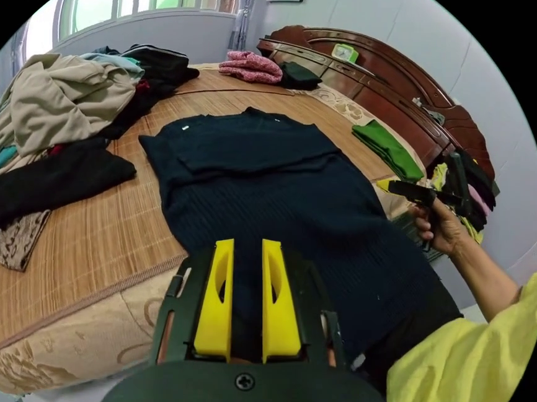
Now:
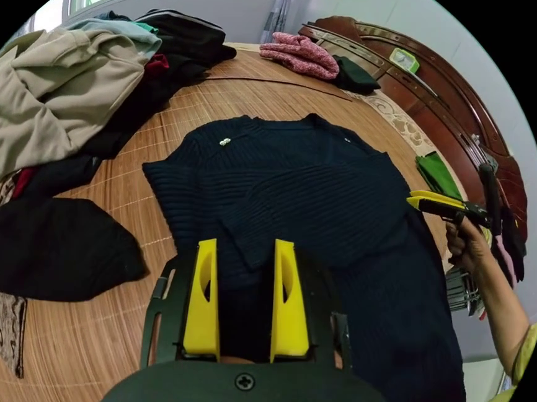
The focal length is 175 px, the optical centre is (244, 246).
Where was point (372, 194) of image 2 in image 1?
[282, 139]
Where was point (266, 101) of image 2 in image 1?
[216, 104]
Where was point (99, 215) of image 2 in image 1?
[113, 155]
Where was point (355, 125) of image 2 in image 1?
[289, 111]
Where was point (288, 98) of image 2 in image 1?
[233, 100]
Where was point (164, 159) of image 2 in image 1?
[149, 136]
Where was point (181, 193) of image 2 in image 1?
[157, 141]
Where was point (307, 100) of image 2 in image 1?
[249, 99]
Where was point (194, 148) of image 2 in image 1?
[165, 128]
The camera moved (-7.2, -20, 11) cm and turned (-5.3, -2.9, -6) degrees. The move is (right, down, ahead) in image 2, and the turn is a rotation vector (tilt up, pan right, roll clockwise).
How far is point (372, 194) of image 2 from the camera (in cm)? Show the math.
Same point in image 1: (282, 139)
Lens distortion: too large to triangulate
Depth ≈ 23.9 cm
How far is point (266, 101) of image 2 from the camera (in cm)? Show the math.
Same point in image 1: (216, 104)
Lens distortion: too large to triangulate
Depth ≈ 32.8 cm
